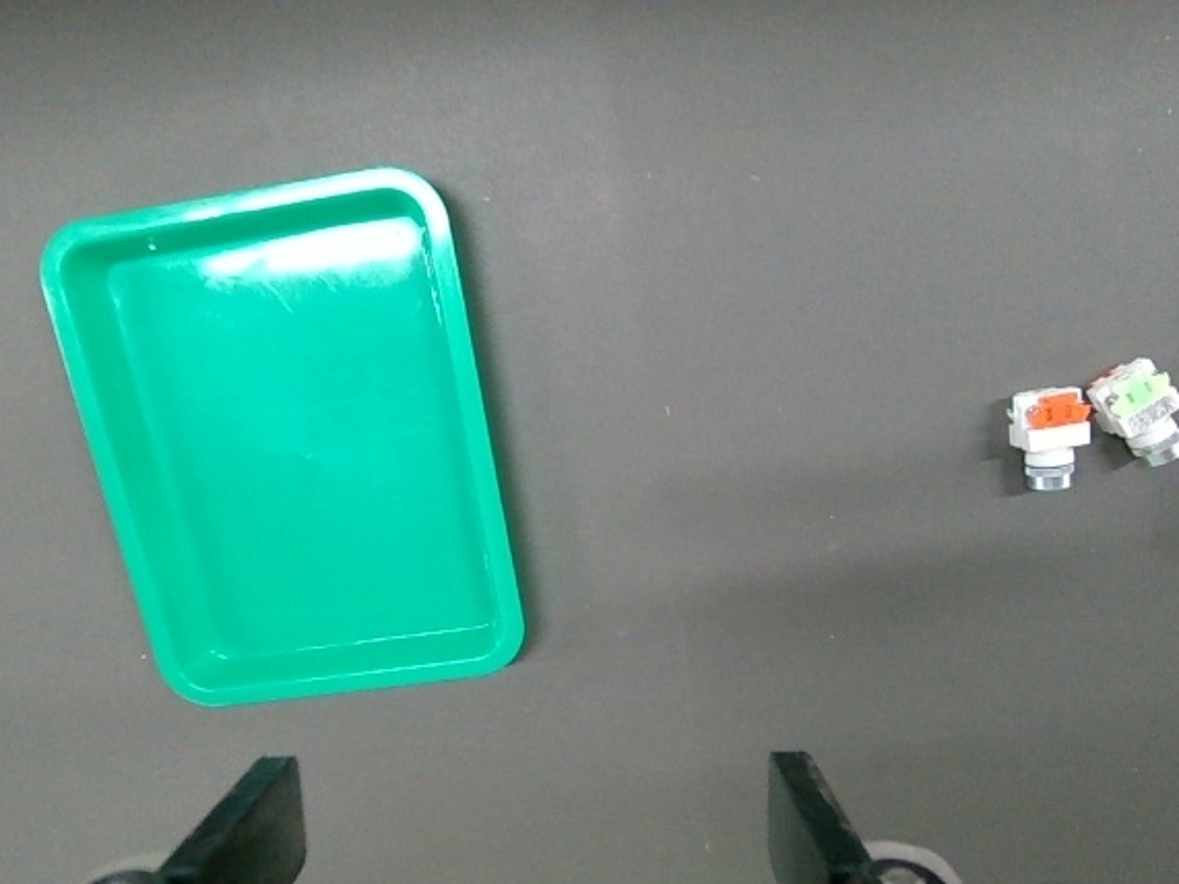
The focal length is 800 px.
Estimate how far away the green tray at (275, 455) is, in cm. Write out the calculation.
True span ≈ 33.3 cm
Edges: (235, 193), (329, 692)
Span in the image = √((329 − 235)² + (692 − 193)²) = 508 px
Distance = focal length × true span ÷ span in the image = 800 × 33.3 ÷ 508 = 52.4 cm
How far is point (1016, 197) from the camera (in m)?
0.484
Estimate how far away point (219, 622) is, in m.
0.582
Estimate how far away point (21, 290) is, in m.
0.531
